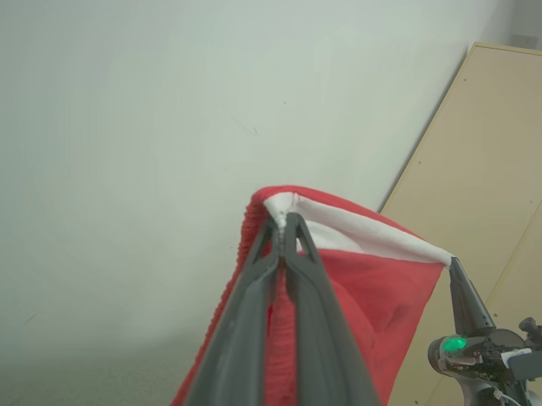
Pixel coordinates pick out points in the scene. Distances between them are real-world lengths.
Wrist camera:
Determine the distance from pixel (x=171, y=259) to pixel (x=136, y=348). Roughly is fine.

About 10 inches

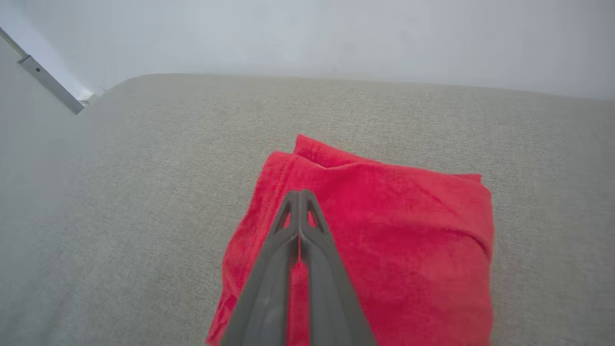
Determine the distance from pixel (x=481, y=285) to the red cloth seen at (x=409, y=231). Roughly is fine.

About 2 inches

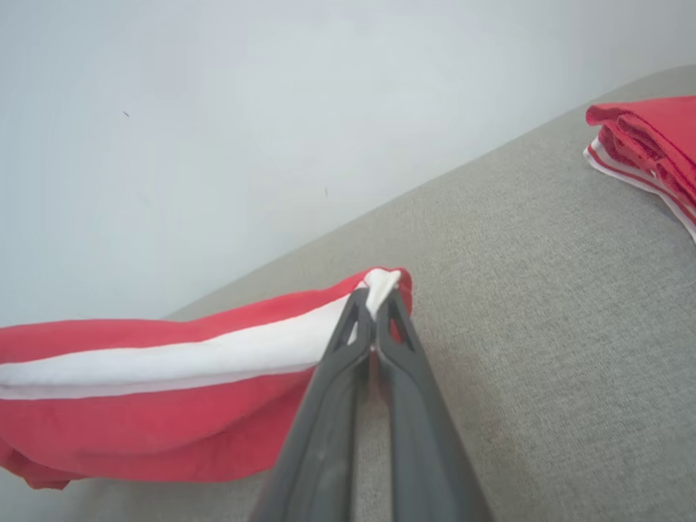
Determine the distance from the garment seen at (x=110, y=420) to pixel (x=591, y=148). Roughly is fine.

About 14 inches

